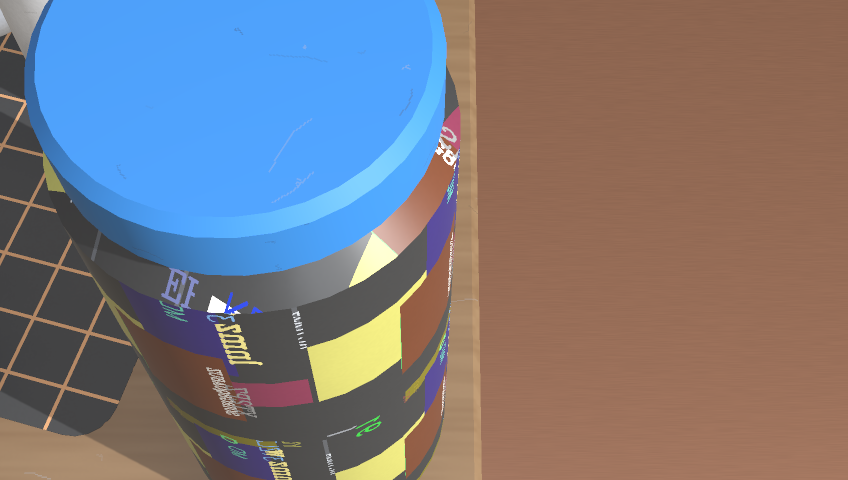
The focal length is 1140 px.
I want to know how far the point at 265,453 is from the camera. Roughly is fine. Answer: 0.22 metres
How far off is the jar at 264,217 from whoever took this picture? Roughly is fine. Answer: 0.15 metres
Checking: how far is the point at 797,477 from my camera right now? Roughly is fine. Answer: 1.06 metres
